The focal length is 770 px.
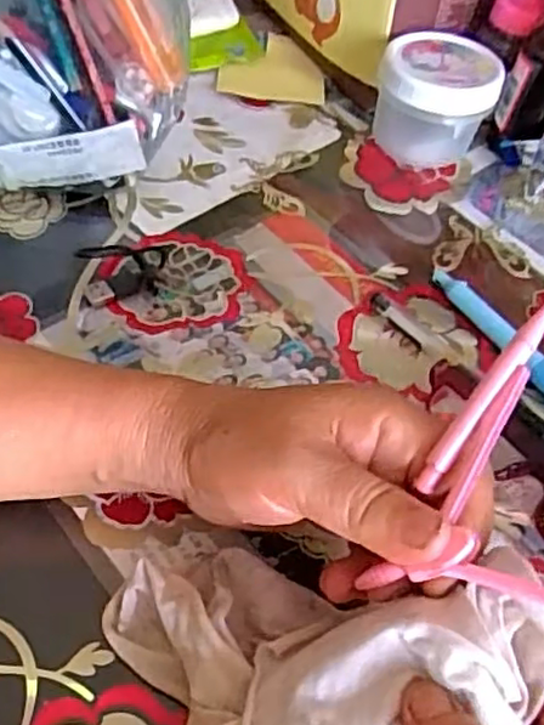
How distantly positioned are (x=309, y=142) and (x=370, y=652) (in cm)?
34.1

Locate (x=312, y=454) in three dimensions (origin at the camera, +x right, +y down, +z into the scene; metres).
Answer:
(0.012, 0.029, 0.238)

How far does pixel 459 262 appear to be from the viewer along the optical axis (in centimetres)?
43.5

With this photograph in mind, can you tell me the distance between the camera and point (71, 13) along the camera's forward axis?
36.8 centimetres

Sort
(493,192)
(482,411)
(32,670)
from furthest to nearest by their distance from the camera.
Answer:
1. (493,192)
2. (32,670)
3. (482,411)

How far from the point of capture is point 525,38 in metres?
0.471

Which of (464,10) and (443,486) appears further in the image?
(464,10)

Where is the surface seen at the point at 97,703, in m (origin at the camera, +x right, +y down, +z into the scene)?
(-0.064, 0.126, 0.266)

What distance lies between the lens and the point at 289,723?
0.217 m

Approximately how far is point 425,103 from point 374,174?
0.152 ft

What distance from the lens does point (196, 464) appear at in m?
0.257

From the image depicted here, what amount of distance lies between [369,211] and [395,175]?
0.097ft

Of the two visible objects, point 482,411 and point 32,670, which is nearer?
point 482,411

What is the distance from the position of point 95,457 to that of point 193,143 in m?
0.264

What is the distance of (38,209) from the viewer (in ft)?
1.400

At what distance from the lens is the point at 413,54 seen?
45.9 centimetres

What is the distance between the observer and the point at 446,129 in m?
0.460

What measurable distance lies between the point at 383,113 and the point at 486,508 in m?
0.314

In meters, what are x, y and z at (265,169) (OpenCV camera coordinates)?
(-0.006, -0.110, 0.466)

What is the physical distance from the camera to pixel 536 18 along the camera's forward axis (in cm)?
45.6

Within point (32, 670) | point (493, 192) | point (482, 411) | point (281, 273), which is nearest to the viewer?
point (482, 411)

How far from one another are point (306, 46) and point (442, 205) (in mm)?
154

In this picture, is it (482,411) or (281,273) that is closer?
(482,411)
